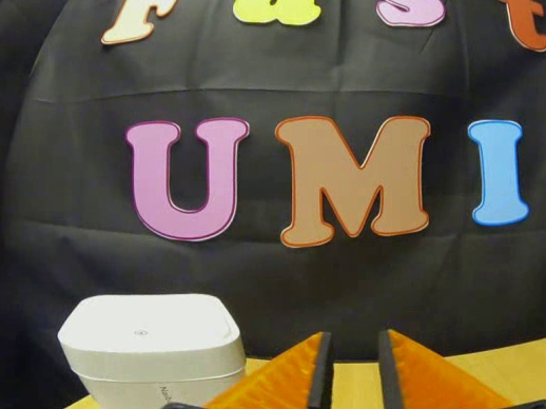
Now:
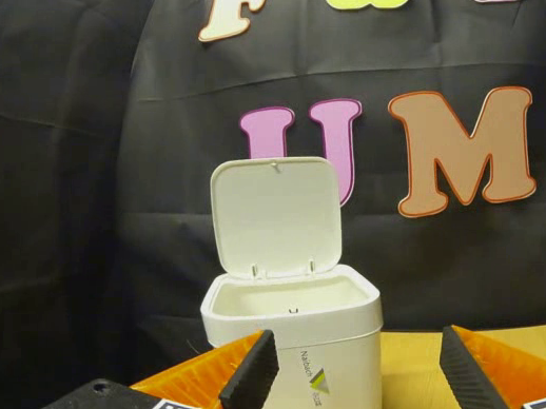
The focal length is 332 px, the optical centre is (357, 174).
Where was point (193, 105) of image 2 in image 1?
[85, 112]
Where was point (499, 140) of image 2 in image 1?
[391, 172]
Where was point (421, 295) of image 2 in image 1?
[305, 325]
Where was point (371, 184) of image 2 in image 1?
[253, 211]
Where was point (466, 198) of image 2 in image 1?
[353, 230]
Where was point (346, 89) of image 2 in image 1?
[236, 107]
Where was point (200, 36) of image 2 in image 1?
[103, 38]
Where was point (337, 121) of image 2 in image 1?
[223, 142]
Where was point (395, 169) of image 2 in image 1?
[279, 196]
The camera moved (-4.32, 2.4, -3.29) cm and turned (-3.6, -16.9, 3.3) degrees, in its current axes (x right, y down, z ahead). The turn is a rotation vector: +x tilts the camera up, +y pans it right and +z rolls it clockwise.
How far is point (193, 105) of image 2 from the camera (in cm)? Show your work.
In image 1: (85, 112)
Lens distortion: too large to triangulate
Depth ≈ 83.3 cm
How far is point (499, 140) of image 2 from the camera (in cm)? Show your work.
In image 1: (391, 172)
Lens distortion: too large to triangulate
Depth ≈ 68.3 cm
